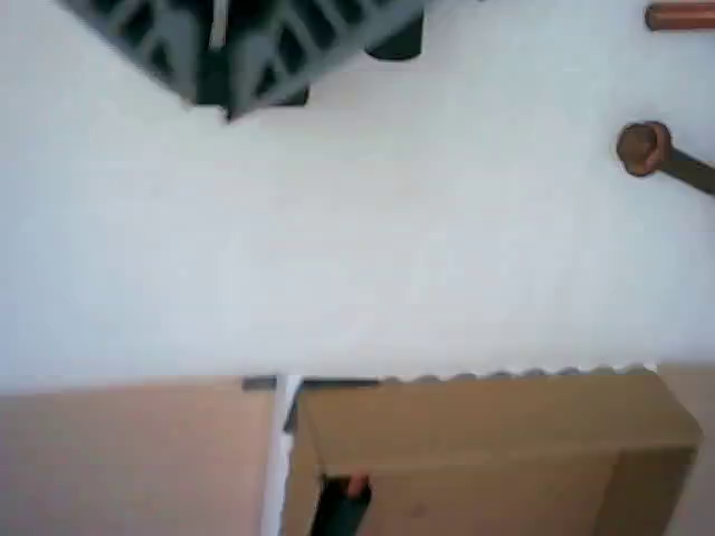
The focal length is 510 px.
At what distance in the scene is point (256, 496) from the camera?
0.194 metres

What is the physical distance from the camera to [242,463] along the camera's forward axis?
190 millimetres

